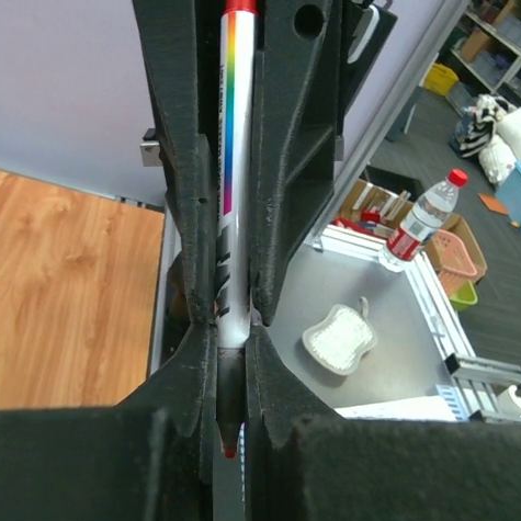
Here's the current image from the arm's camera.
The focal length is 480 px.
Along the gripper's pointing direction, the marker at pixel (237, 26) lies ahead of the fingertips by 51 millimetres.
